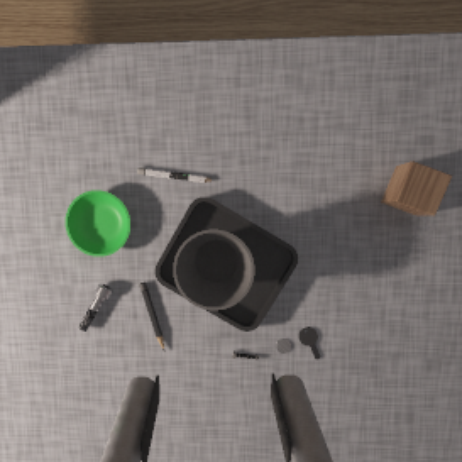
> Work out where to send the fingers, relative to themselves, to reach the point at (x=422, y=193). [cm] Digits only. Use signs: + is right and down and forward.
[22.2, -4.0, 28.6]
> Give the along-axis distance from the fingertip plane to the cup. [cm] Digits only.
31.7
> Sighting down the gripper, is the cup within 3cm of that line?
nope
> To center the pencil at (x=173, y=175) on the gripper's axis, what sideways and vertical motion is required in cm? Digits only. Positive means right and down.
[-4.7, -5.5]
